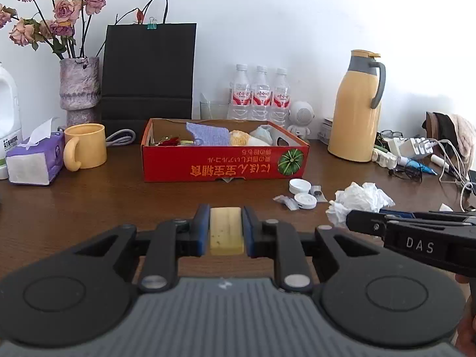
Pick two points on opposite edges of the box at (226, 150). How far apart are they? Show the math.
True span ≈ 32.2 cm
Endpoints: (141, 150), (308, 150)
Span in pixels = 308 - 141 = 167 px
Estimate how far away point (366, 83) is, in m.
0.570
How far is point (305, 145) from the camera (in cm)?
49.2
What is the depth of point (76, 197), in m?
0.356
